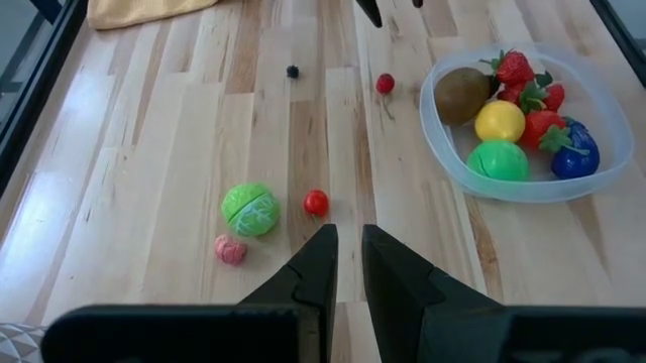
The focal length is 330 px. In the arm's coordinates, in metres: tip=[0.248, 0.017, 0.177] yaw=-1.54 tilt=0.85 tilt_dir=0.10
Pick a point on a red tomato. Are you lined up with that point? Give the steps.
Red tomato: pixel (315, 203)
Going straight down, the gripper lands at: (356, 313)
Offset right in the picture ≈ -0.034 m
Offset up in the picture ≈ 0.093 m
Picture right, in the arm's axes = (cos(yaw), sin(yaw)) = (cos(-1.54), sin(-1.54)) = (0.031, -1.000)
Picture up, in the arm's axes = (-sin(yaw), cos(yaw)) = (1.000, 0.031)
Move = offset right × picture right + offset up × picture up = -0.034 × (0.031, -1.000) + 0.093 × (1.000, 0.031) = (0.092, 0.037) m
Target = tip + move = (0.248, 0.017) + (0.092, 0.037) = (0.340, 0.054) m
Distance to move = √(0.092² + 0.037²) = 0.099 m
Lined up (within 0.02 m)? 0.099 ≥ 0.02, so no
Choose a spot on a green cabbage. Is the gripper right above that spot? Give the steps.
Green cabbage: pixel (248, 210)
Going straight down, the gripper lands at: (356, 313)
Offset right in the picture ≈ -0.089 m
Offset up in the picture ≈ 0.079 m
Picture right, in the arm's axes = (cos(yaw), sin(yaw)) = (cos(-1.54), sin(-1.54)) = (0.031, -1.000)
Picture up, in the arm's axes = (-sin(yaw), cos(yaw)) = (1.000, 0.031)
Move = offset right × picture right + offset up × picture up = -0.089 × (0.031, -1.000) + 0.079 × (1.000, 0.031) = (0.076, 0.091) m
Target = tip + move = (0.248, 0.017) + (0.076, 0.091) = (0.324, 0.108) m
Distance to move = √(0.076² + 0.091²) = 0.119 m
Lined up (within 0.02 m)? 0.119 ≥ 0.02, so no
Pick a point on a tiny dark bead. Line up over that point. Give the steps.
Tiny dark bead: pixel (293, 72)
Going straight down, the gripper lands at: (356, 313)
Offset right in the picture ≈ -0.064 m
Offset up in the picture ≈ 0.272 m
Picture right, in the arm's axes = (cos(yaw), sin(yaw)) = (cos(-1.54), sin(-1.54)) = (0.031, -1.000)
Picture up, in the arm's axes = (-sin(yaw), cos(yaw)) = (1.000, 0.031)
Move = offset right × picture right + offset up × picture up = -0.064 × (0.031, -1.000) + 0.272 × (1.000, 0.031) = (0.270, 0.072) m
Target = tip + move = (0.248, 0.017) + (0.270, 0.072) = (0.518, 0.089) m
Distance to move = √(0.270² + 0.072²) = 0.279 m
Lined up before moving (within 0.02 m)? 0.279 ≥ 0.02, so no
